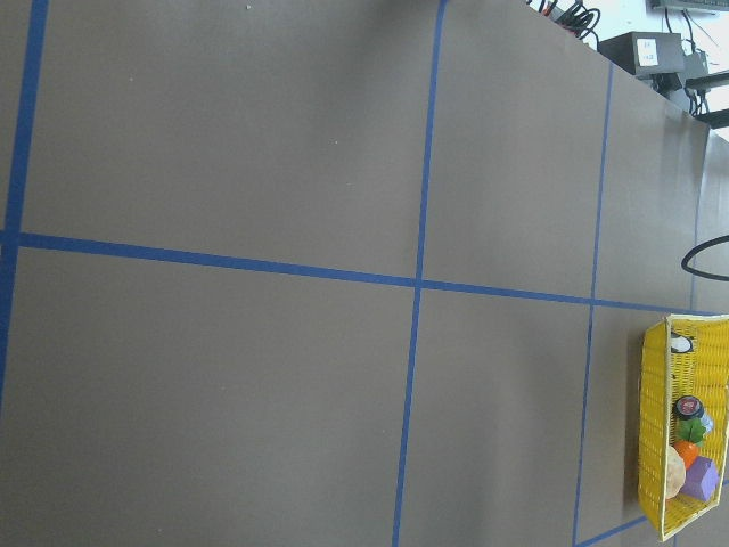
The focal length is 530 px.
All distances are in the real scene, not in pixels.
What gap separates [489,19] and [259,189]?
0.406 meters

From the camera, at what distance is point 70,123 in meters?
0.392

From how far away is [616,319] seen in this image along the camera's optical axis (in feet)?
2.964

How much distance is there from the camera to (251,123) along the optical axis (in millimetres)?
481

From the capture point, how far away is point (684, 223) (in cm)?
106.3

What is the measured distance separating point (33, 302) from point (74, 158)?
0.360 feet

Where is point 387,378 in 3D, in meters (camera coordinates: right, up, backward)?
(0.026, -0.115, -0.587)

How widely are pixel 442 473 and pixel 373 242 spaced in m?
0.299

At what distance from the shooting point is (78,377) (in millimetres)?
399

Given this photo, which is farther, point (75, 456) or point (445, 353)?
point (445, 353)

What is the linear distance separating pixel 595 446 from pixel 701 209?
58.9 centimetres

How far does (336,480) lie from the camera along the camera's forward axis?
54.7cm

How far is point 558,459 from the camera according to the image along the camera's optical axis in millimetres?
799

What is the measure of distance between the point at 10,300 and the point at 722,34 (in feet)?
5.486

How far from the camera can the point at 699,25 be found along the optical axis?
1.279 metres

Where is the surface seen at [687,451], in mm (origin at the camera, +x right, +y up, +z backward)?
(618, -337, -1009)

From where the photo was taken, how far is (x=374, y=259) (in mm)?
572

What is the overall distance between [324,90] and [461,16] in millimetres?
239

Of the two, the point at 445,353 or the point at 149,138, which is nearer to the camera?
the point at 149,138

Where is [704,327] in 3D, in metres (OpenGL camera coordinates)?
(0.692, -0.106, -1.074)

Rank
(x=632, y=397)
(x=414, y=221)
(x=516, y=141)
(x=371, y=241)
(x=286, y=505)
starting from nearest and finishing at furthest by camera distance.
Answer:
1. (x=286, y=505)
2. (x=371, y=241)
3. (x=414, y=221)
4. (x=516, y=141)
5. (x=632, y=397)

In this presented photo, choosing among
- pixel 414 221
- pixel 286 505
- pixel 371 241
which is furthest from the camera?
pixel 414 221

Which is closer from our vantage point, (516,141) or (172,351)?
(172,351)
